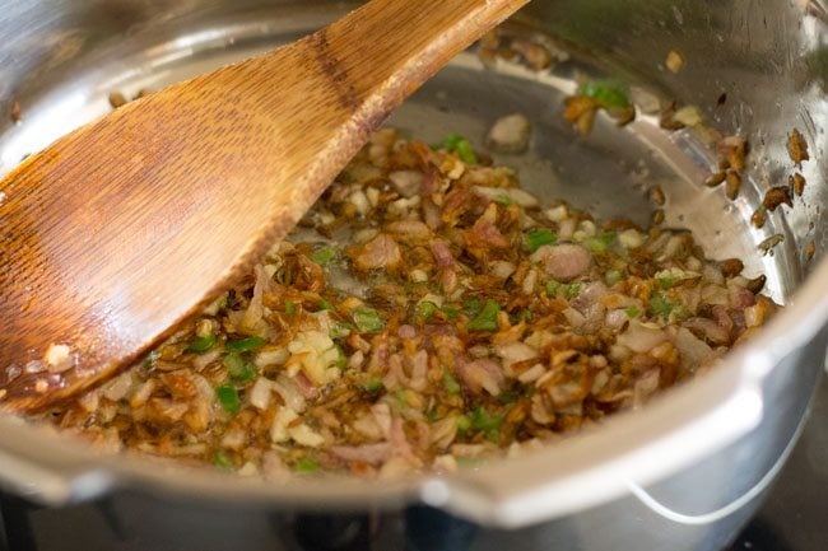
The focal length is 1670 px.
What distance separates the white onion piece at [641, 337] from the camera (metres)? 0.362 metres.
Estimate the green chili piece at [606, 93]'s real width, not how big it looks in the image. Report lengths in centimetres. 0.7 centimetres.
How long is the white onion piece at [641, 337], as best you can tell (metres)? 0.011 metres.
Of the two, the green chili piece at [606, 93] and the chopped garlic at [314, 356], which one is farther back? The green chili piece.
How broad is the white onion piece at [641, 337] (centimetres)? 0.7 centimetres.
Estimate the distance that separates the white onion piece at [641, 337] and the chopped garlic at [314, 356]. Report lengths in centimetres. 7.1 centimetres.
